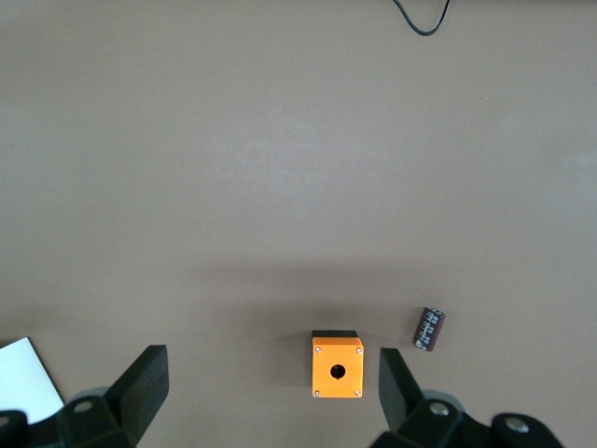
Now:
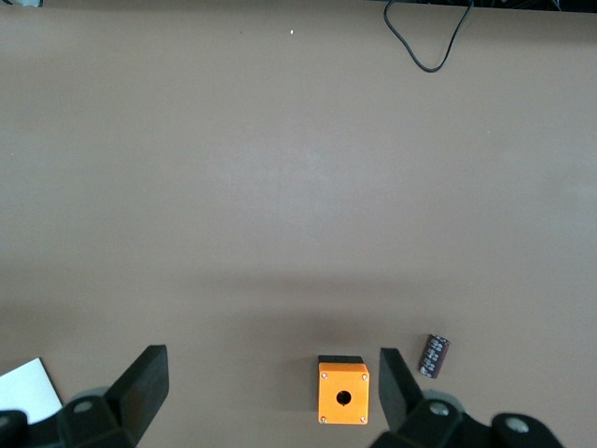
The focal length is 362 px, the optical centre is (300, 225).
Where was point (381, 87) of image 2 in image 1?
[375, 52]
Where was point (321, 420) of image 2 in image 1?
[315, 394]
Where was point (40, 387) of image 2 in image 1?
[29, 367]
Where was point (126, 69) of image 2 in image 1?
[105, 36]
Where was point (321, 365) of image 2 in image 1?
[314, 340]
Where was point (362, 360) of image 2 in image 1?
[356, 334]
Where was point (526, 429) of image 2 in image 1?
on the gripper
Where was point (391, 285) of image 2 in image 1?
[385, 258]
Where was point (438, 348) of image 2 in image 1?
[434, 321]
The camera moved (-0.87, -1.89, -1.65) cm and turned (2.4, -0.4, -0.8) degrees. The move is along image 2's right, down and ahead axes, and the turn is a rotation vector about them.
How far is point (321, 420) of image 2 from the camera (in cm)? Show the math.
In image 1: (315, 394)
Lens distortion: small
Without the rotation = (315, 394) rotated by (-2.4, 0.4, 0.8) degrees = (315, 413)
Parallax in y = 413 − 420 = -7 px, too small to triangulate
Depth by eye ≈ 53.0 cm
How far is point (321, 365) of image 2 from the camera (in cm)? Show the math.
In image 1: (314, 340)
Lens distortion: small
Without the rotation = (314, 340) rotated by (-2.4, 0.4, 0.8) degrees = (315, 357)
Parallax in y = 357 − 365 = -8 px, too small to triangulate
Depth by eye ≈ 55.5 cm
